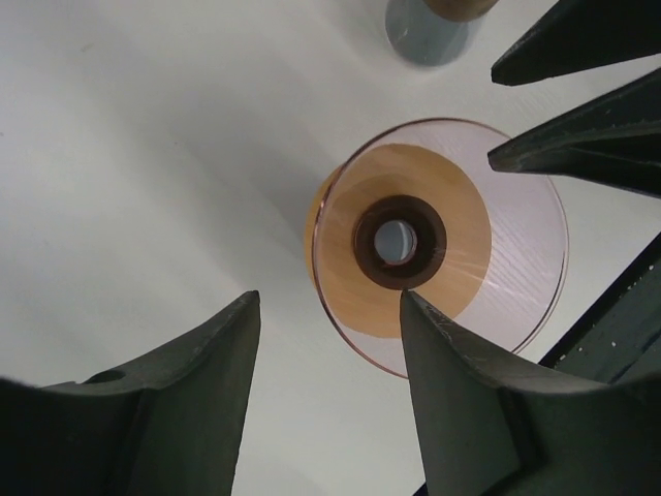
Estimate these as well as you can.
Prompt: checking depth order, pixel <295, 96> or pixel <61, 433> nearer the camera?
a: pixel <295, 96> b: pixel <61, 433>
Response: b

Prompt: Let me know the depth of pixel <537, 17>.
a: 31.3 inches b: 8.0 inches c: 61.9 inches d: 15.9 inches
Response: d

Prompt: I'm trying to figure out if pixel <124, 124> or pixel <539, 39> is closer to the camera. Which?
a: pixel <124, 124> b: pixel <539, 39>
Response: b

